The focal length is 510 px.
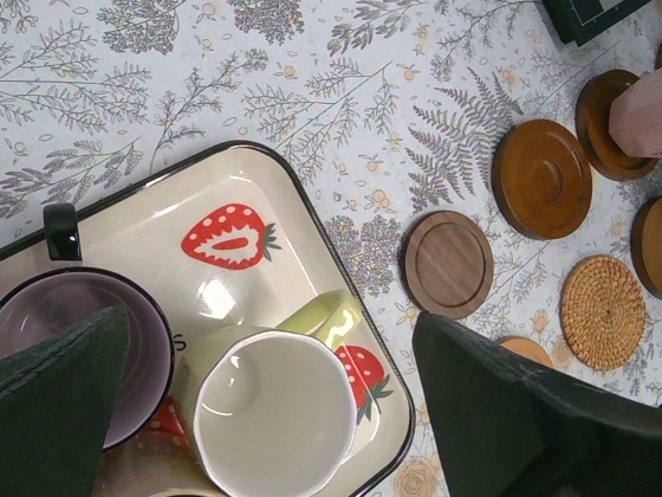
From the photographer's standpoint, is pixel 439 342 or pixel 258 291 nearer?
pixel 439 342

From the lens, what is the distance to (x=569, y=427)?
78 millimetres

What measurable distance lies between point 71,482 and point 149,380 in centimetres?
15.3

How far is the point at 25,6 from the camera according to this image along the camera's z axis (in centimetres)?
30.9

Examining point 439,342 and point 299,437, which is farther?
point 299,437

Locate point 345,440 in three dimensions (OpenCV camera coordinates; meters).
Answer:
(0.007, 0.096, 0.253)

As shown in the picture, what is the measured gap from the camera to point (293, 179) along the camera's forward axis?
360mm

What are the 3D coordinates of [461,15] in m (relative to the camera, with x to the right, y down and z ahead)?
(0.114, -0.205, 0.467)

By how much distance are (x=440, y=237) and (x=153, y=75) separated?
25.2 centimetres

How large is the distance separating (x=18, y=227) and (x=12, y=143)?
53 millimetres

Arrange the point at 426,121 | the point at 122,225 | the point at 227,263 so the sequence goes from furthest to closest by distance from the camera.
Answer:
the point at 426,121 > the point at 227,263 > the point at 122,225

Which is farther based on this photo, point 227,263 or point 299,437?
point 227,263

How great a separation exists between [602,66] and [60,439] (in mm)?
592

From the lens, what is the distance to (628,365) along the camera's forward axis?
0.520 m

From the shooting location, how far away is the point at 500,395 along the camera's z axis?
3.90 inches

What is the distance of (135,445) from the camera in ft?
0.932

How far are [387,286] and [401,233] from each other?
45 mm

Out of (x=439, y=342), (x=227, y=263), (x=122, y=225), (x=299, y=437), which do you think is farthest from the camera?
(x=227, y=263)

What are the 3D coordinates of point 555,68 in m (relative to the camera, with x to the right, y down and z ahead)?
(0.212, -0.172, 0.511)

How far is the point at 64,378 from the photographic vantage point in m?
0.098

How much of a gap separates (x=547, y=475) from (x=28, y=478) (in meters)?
0.088

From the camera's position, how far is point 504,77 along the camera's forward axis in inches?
18.96

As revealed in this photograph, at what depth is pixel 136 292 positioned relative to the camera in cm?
23.9
